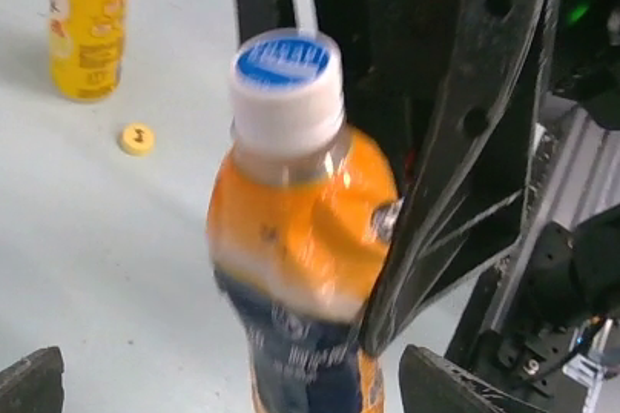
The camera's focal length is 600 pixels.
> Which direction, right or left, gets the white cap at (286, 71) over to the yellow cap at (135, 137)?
left
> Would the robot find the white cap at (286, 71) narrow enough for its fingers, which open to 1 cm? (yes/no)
no
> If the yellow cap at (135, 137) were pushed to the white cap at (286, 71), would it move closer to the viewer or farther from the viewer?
closer
